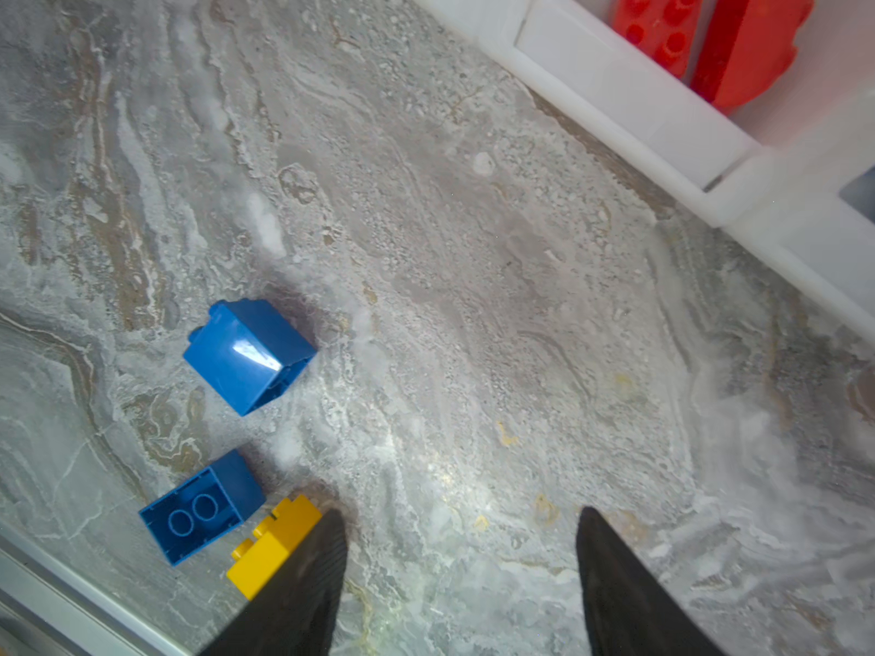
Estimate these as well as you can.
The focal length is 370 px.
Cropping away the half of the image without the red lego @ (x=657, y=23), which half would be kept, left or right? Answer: right
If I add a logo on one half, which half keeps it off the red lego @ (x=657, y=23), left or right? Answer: left
